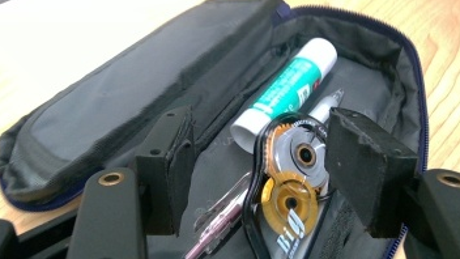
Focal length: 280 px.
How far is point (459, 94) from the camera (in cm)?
21.1
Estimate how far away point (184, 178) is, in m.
0.09
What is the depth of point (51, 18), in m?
0.28
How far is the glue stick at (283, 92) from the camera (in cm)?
17.4
